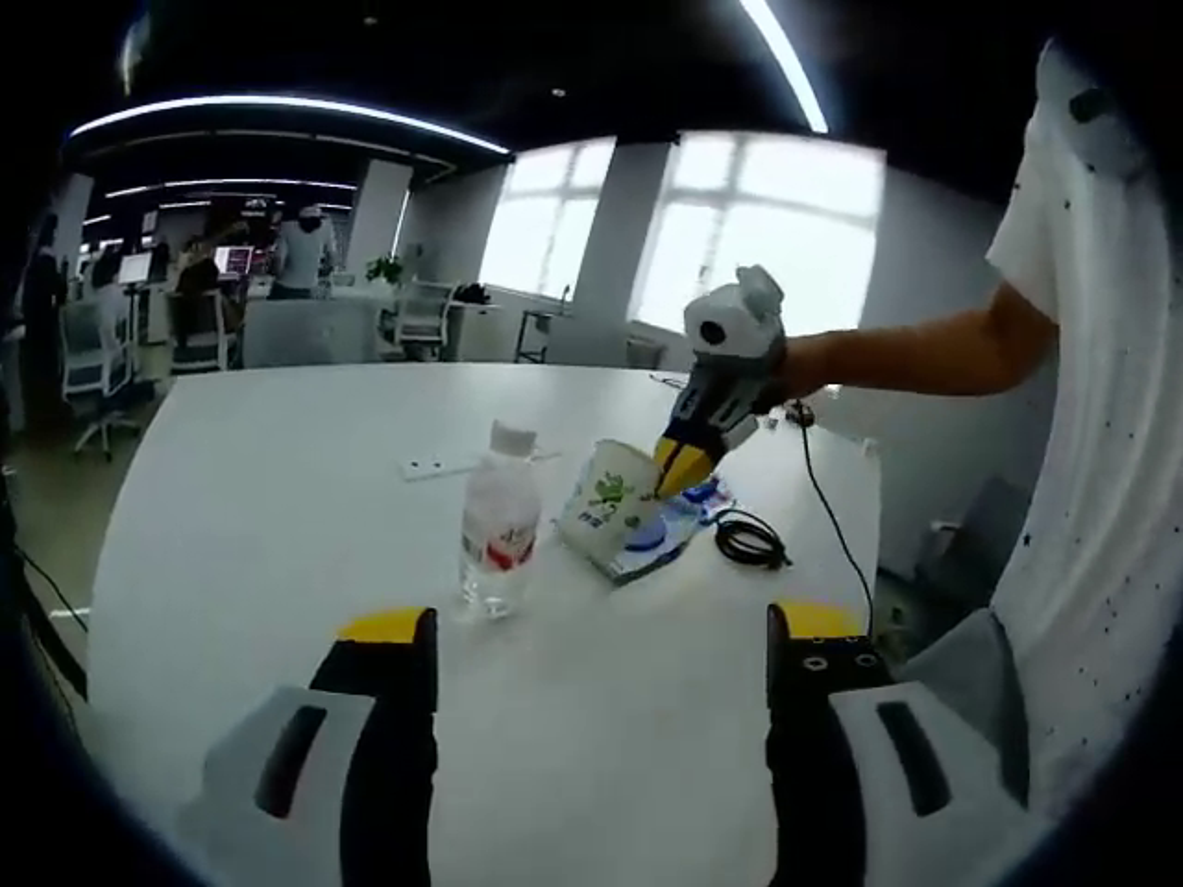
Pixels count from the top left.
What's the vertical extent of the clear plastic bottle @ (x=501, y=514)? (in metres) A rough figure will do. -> It's 0.16 meters tall.
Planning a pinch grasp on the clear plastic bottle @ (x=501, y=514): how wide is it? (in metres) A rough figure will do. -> Looks like 0.06 meters.
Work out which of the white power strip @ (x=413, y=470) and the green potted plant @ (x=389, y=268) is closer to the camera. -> Pretty sure it's the white power strip.
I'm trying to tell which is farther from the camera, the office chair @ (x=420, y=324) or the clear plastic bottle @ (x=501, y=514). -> The office chair lies farther out.
